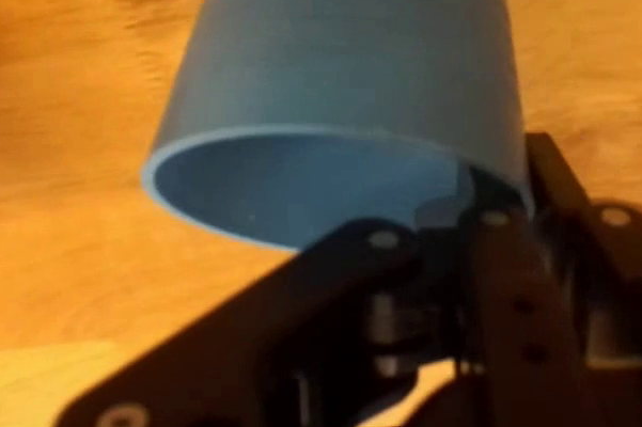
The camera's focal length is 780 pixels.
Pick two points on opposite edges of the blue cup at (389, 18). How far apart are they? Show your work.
Physical size ~ 6.4 cm
Opposite edges: (187, 47), (504, 2)
Size in the image = sqrt((504 - 187)**2 + (47 - 2)**2) = 320 px
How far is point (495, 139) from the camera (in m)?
0.133
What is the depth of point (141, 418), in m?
0.084
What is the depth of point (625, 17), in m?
0.237
